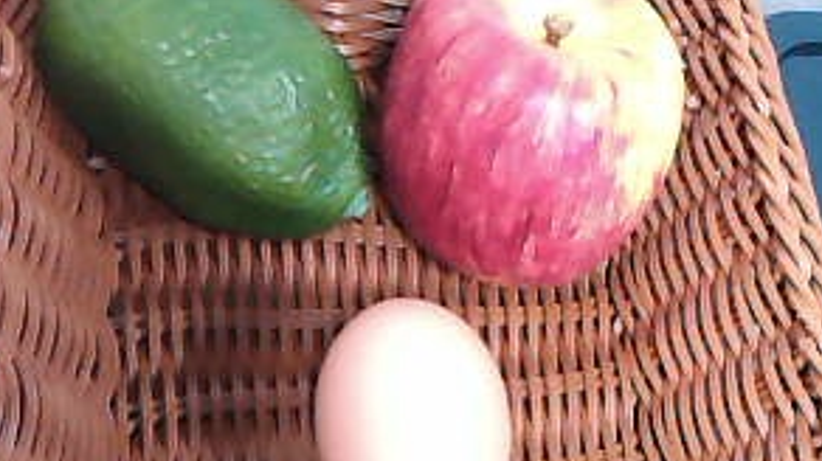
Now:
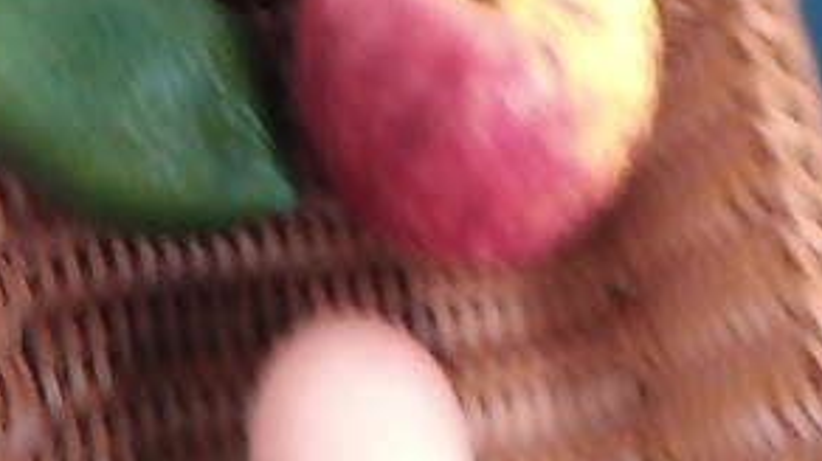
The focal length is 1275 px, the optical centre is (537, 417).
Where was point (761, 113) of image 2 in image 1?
[762, 167]
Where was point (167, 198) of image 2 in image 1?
[270, 184]
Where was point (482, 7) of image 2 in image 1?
[551, 48]
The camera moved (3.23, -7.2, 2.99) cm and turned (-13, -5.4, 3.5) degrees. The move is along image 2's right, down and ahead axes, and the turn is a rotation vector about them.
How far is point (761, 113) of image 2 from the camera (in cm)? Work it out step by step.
In image 1: (762, 167)
Lens distortion: small
With the camera's turn undone = (762, 167) rotated by (13, 5.4, -3.5) degrees = (885, -182)
Disparity in y = -182 - 113 = -295 px
Pixels from centre = -182 - 417 = -599 px
Depth = (focal length · move down - pixels from centre · move ahead) / disparity = (1275 · (-7.2) - (-599) · 2.99) / (-295) = (-9180 - (-1791.01)) / (-295) = -7388.99 / (-295) = 25.0 cm
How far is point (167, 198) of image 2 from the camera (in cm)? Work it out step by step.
In image 1: (270, 184)
Lens distortion: small
With the camera's turn undone = (270, 184) rotated by (13, 5.4, -3.5) degrees = (356, -112)
Disparity in y = -112 - 198 = -310 px
Pixels from centre = -112 - 417 = -529 px
Depth = (focal length · move down - pixels from centre · move ahead) / disparity = (1275 · (-7.2) - (-529) · 2.99) / (-310) = (-9180 - (-1581.71)) / (-310) = -7598.29 / (-310) = 24.5 cm
